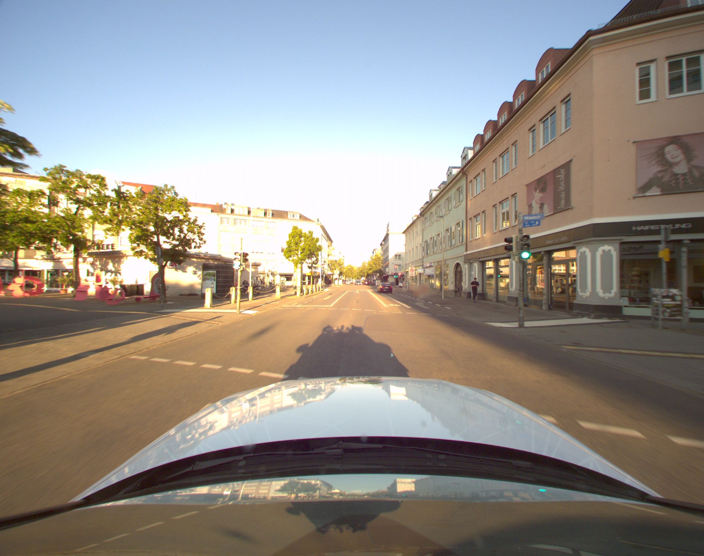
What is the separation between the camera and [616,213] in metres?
10.3

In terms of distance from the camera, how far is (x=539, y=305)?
50.4ft

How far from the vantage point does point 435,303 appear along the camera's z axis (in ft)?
63.0

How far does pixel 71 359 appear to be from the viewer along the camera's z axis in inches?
208

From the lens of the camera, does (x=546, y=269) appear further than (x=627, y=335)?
Yes

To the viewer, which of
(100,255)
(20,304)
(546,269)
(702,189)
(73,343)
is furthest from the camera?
(100,255)

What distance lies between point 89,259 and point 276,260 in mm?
39859

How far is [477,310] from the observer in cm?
1361

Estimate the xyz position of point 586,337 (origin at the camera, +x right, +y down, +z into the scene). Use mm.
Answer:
(6222, 1622, 7132)

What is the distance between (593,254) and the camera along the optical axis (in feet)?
34.3

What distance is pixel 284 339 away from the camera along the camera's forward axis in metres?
6.81

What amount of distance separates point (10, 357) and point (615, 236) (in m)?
17.7

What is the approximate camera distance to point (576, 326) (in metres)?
8.86

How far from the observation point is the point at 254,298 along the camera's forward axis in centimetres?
2201

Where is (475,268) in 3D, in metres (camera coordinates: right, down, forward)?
(9.38, -0.65, 20.73)

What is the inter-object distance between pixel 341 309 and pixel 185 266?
1822 cm

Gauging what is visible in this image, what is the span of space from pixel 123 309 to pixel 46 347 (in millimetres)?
8928

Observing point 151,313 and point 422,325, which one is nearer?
point 422,325

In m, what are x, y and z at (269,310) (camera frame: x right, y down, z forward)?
(-5.00, 1.89, 14.97)

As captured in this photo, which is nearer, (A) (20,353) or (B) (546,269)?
(A) (20,353)

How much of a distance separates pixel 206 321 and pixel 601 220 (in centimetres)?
1602

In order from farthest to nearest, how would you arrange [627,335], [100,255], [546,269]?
[100,255] > [546,269] > [627,335]

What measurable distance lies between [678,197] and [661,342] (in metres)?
6.96
